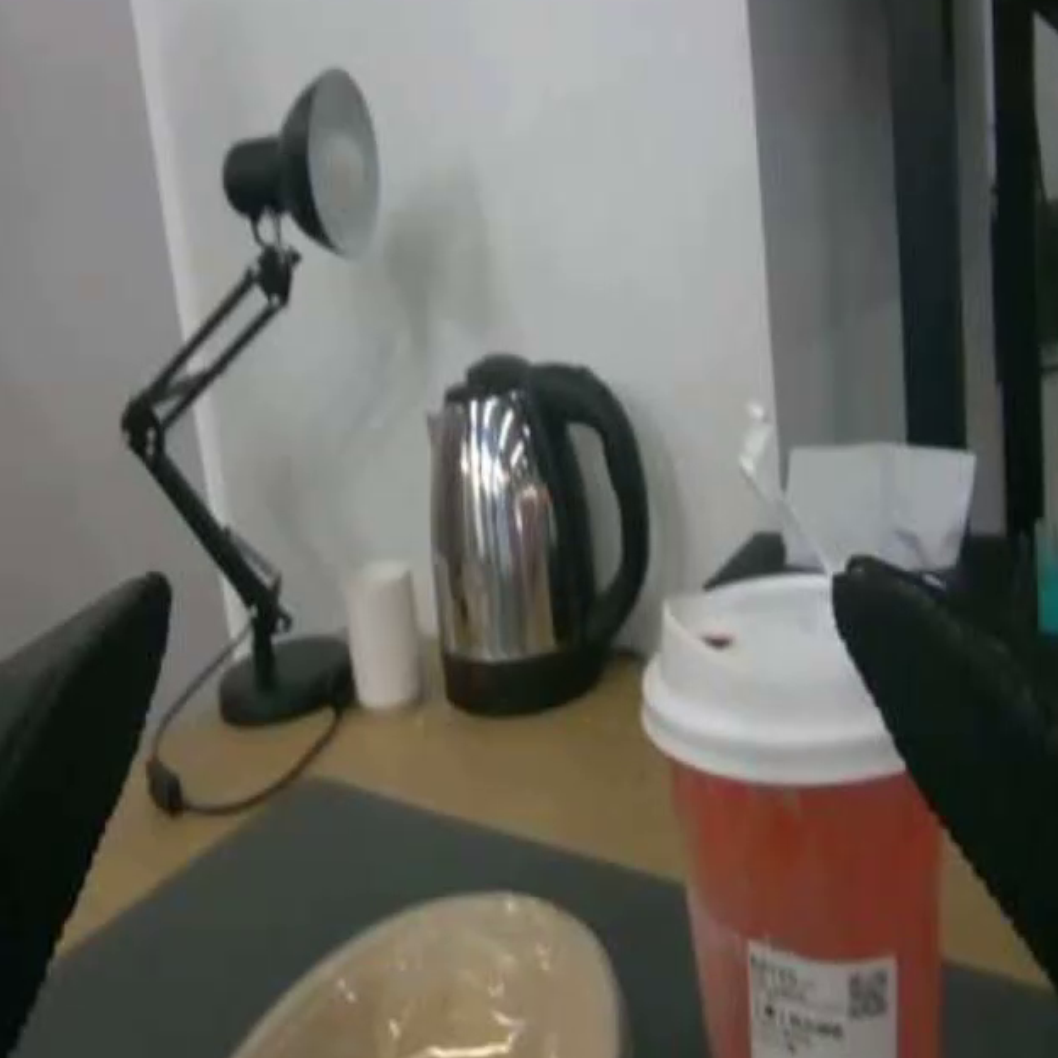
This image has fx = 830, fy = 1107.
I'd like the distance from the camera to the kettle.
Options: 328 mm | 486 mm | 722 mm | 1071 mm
722 mm
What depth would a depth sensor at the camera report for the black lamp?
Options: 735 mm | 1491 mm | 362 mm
735 mm
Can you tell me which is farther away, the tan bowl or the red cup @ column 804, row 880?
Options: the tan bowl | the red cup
the tan bowl
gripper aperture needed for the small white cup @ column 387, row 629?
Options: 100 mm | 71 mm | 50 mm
71 mm
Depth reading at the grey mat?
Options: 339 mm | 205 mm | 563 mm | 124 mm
563 mm
